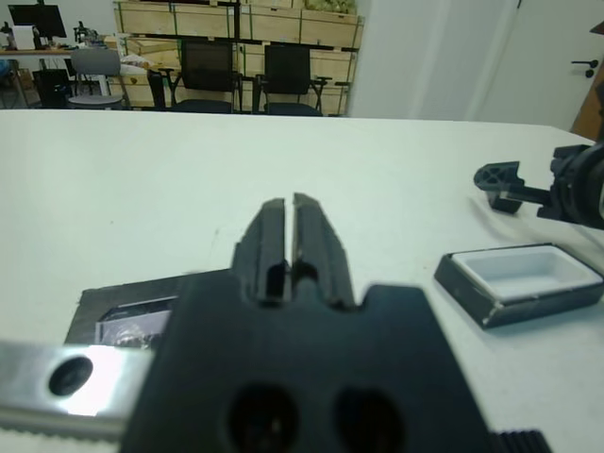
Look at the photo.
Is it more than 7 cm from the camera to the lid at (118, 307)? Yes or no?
Yes.
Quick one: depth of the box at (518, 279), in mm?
201
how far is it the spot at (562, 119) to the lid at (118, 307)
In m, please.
2.609
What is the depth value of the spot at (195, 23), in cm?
243.8
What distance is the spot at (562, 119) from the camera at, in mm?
1764
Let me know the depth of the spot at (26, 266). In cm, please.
18.5
